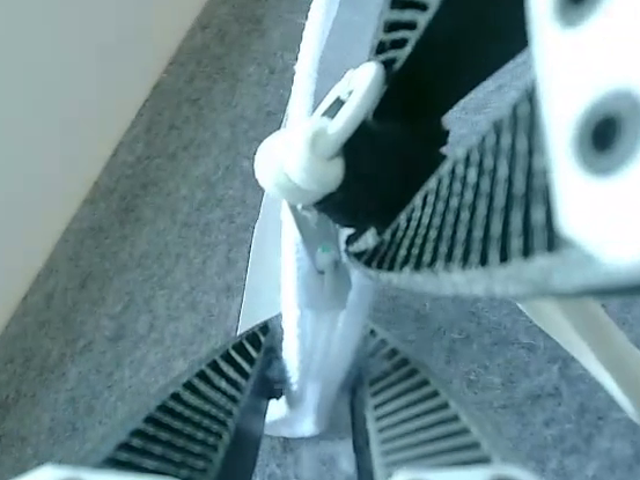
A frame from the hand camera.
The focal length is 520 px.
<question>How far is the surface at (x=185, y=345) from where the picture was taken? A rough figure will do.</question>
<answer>32 centimeters.</answer>
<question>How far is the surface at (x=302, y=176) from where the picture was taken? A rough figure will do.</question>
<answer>8 centimeters.</answer>
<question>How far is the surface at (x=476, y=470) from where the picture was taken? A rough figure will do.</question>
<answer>7 centimeters.</answer>
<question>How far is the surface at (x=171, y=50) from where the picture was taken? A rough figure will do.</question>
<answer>49 centimeters.</answer>
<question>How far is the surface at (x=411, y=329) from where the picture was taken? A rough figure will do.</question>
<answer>26 centimeters.</answer>
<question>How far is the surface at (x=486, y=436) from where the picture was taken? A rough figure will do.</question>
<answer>8 centimeters.</answer>
